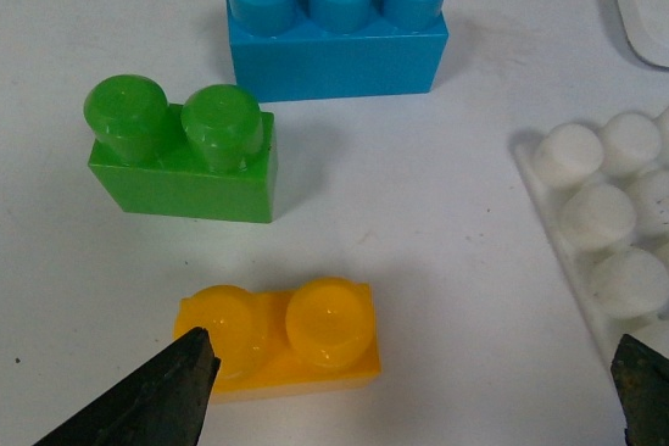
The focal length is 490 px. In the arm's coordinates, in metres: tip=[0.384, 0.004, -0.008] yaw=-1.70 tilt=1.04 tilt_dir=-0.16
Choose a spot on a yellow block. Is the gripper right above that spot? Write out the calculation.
Yellow block: pixel (286, 338)
Spot straight below the gripper: (370, 431)
Error right in the image ≈ -0.031 m
Error up in the image ≈ 0.019 m
Image right, in the arm's axes = (cos(yaw), sin(yaw)) = (cos(-1.70), sin(-1.70)) = (-0.129, -0.992)
Image up, in the arm's axes = (-sin(yaw), cos(yaw)) = (0.992, -0.129)
Move = error right × image right + error up × image up = -0.031 × (-0.129, -0.992) + 0.019 × (0.992, -0.129) = (0.023, 0.028) m
New position = tip + move = (0.384, 0.004) + (0.023, 0.028) = (0.407, 0.032) m
Length of the move = √(0.023² + 0.028²) = 0.036 m
Lined up (within 0.02 m)? 0.036 ≥ 0.02, so no
